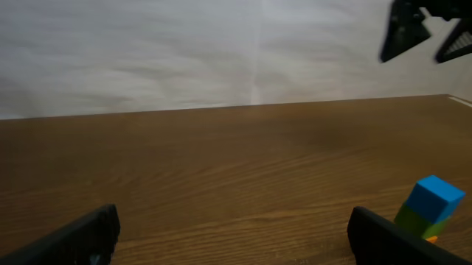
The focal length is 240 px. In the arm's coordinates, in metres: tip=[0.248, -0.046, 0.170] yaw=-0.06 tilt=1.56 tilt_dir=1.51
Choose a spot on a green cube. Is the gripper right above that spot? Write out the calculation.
Green cube: at (414, 219)
Where the gripper would land: below the image
Error right in the image ≈ 0.177 m
Error up in the image ≈ 0.107 m
Image right, in the arm's axes = (cos(yaw), sin(yaw)) = (cos(-0.06), sin(-0.06)) = (0.998, -0.060)
Image up, in the arm's axes = (-sin(yaw), cos(yaw)) = (0.060, 0.998)
Move = error right · image right + error up · image up = 0.177 · (0.998, -0.060) + 0.107 · (0.060, 0.998) = (0.183, 0.096) m
Goal = tip + move = (0.248, -0.046) + (0.183, 0.096) = (0.431, 0.050) m
Length of the move = √(0.183² + 0.096²) = 0.207 m
Lined up (within 0.02 m)? 0.207 ≥ 0.02, so no
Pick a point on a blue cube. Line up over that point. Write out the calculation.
Blue cube: at (434, 199)
Where the gripper would land: below the image
Error right in the image ≈ 0.175 m
Error up in the image ≈ 0.099 m
Image right, in the arm's axes = (cos(yaw), sin(yaw)) = (cos(-0.06), sin(-0.06)) = (0.998, -0.060)
Image up, in the arm's axes = (-sin(yaw), cos(yaw)) = (0.060, 0.998)
Move = error right · image right + error up · image up = 0.175 · (0.998, -0.060) + 0.099 · (0.060, 0.998) = (0.181, 0.088) m
Goal = tip + move = (0.248, -0.046) + (0.181, 0.088) = (0.429, 0.042) m
Length of the move = √(0.181² + 0.088²) = 0.201 m
Already lined up (within 0.02 m)? 0.201 ≥ 0.02, so no
